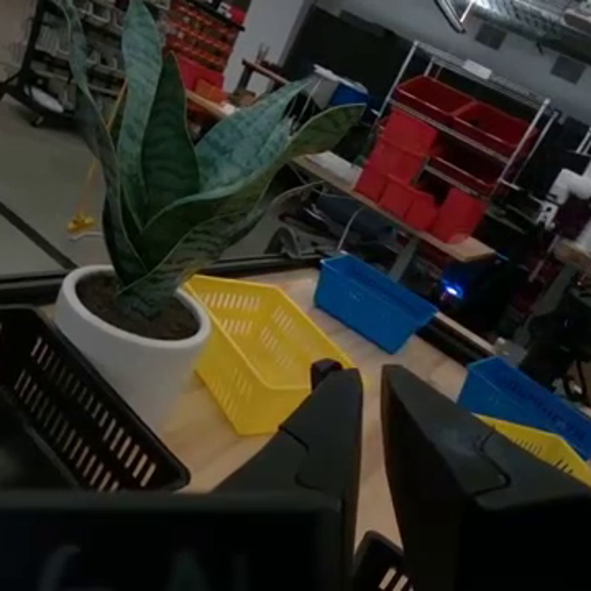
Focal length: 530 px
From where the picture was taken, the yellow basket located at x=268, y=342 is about 20.4 inches away.
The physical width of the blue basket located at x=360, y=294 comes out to 5.6 inches.
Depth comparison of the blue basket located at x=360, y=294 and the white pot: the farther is the blue basket.
